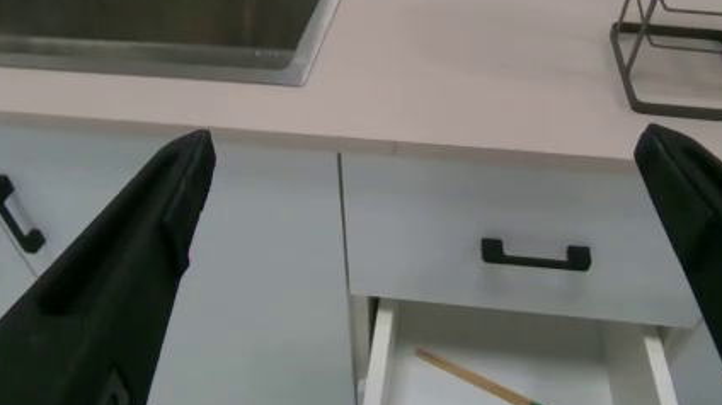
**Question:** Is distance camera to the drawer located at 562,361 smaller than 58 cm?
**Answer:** no

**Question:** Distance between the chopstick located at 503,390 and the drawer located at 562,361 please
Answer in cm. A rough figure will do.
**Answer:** Close to 9 cm.

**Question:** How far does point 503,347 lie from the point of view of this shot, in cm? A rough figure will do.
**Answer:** Roughly 75 cm.

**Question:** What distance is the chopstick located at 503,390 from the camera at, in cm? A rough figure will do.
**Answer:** Close to 71 cm.

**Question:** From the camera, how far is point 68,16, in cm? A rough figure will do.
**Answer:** Looks like 92 cm.

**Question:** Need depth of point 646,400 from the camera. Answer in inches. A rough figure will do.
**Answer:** That's 24 in.

